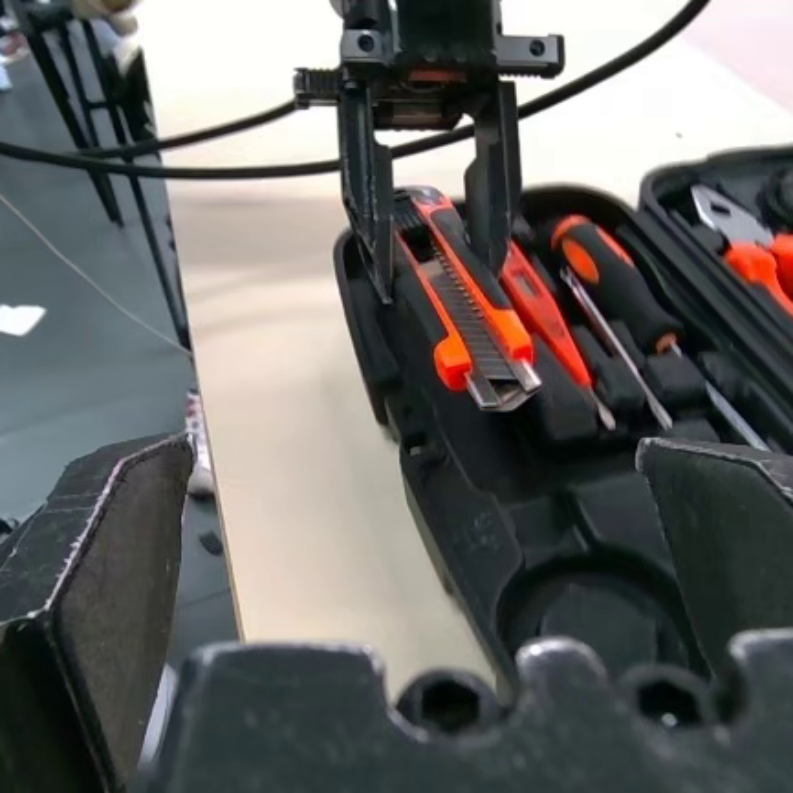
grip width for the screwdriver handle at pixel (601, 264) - 2 centimeters
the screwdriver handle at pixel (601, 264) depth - 31 centimeters
